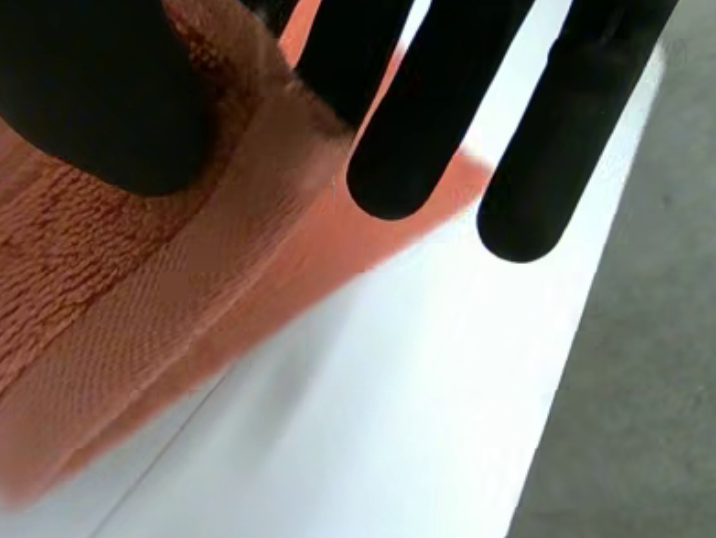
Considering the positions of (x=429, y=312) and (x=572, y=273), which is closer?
(x=429, y=312)

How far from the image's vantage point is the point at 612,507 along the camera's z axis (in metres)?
1.09

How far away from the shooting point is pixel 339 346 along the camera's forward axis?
267 mm

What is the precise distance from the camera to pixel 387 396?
276mm

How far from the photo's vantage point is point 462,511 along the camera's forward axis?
28.6cm

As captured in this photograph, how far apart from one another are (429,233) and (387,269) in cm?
3.3

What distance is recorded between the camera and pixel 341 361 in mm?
266

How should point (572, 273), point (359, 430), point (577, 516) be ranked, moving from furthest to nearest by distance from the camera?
point (577, 516)
point (572, 273)
point (359, 430)

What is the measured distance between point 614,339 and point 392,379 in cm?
70.0

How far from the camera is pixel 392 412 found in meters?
0.28

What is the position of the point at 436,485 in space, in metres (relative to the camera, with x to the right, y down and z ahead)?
(0.029, 0.082, 0.280)

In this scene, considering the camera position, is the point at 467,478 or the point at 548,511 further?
the point at 548,511

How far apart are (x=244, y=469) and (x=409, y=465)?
0.07 meters

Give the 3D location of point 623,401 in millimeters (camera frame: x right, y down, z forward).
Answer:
(339, 170, 963)

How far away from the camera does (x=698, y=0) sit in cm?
64.7

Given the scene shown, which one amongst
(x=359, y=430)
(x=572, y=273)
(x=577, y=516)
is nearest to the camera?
(x=359, y=430)

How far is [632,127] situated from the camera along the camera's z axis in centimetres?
53.1

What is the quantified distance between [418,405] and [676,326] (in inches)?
26.36

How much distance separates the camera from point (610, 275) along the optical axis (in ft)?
2.81

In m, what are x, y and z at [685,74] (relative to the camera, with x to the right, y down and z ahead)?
(0.304, -0.182, 0.688)

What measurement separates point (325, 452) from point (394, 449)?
0.03 m

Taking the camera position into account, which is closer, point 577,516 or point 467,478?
point 467,478

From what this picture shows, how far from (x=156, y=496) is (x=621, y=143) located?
16.10 inches
